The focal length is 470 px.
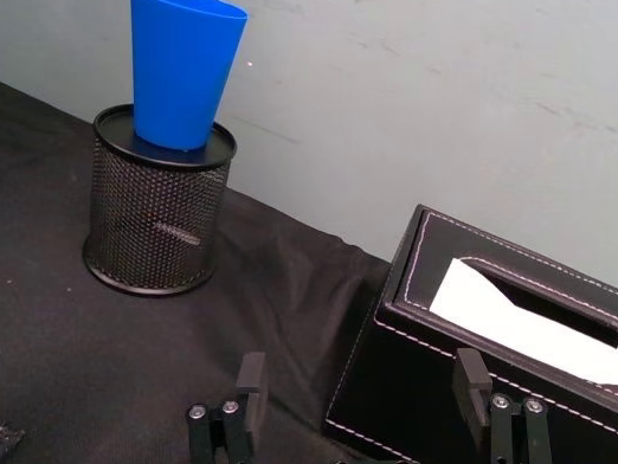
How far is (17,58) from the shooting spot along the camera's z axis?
863 mm

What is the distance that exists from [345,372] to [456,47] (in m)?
0.509

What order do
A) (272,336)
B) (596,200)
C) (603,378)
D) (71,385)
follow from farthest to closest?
1. (596,200)
2. (272,336)
3. (71,385)
4. (603,378)

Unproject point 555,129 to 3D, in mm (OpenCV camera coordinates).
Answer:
(330, -137, 603)

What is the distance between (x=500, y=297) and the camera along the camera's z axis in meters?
0.239

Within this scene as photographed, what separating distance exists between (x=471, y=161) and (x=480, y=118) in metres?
0.062

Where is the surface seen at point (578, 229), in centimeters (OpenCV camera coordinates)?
(38.5, -0.4, 64.9)

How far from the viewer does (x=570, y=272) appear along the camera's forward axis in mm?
288

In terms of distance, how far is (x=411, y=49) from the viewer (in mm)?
622

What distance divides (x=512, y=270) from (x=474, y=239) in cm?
3.1

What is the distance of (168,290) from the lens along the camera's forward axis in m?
0.308

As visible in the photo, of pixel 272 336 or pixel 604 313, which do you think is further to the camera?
pixel 272 336

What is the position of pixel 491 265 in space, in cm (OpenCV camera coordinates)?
(10.6, 2.0, 26.7)

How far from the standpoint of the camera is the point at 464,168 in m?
0.667

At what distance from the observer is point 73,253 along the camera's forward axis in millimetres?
318

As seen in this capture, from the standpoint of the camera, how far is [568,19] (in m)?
0.546

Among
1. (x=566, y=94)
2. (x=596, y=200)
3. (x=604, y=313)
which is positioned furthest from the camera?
(x=596, y=200)

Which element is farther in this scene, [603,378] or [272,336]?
[272,336]

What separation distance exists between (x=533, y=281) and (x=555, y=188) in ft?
1.438

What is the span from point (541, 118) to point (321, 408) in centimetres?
51.7

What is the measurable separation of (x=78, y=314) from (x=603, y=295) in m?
0.314

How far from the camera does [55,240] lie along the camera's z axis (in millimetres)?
324

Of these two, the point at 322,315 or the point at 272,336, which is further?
the point at 322,315
